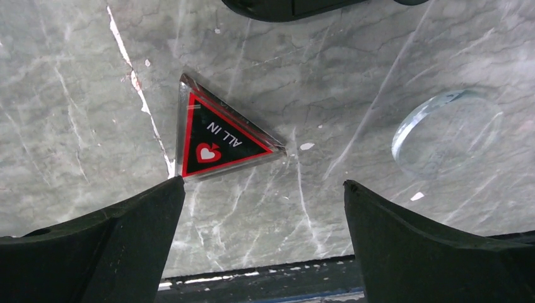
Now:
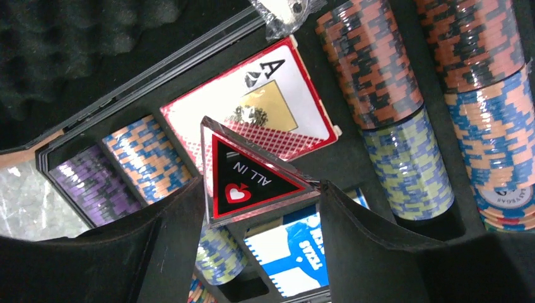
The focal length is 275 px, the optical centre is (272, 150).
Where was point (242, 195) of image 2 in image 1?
moved
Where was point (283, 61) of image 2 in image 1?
out of view
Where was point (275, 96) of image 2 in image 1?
out of view
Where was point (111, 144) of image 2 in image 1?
out of view
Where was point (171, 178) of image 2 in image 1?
out of view
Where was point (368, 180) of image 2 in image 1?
out of view
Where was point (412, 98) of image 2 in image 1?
out of view
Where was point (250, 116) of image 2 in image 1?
out of view
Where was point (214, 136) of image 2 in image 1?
moved
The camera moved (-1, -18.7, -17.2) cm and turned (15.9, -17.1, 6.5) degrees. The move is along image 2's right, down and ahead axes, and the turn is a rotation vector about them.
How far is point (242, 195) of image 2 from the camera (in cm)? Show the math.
In image 1: it moved, so can't triangulate
Depth by eye ~ 14.1 cm
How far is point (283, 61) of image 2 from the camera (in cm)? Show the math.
In image 1: out of view, so can't triangulate
Depth by eye ~ 15.0 cm
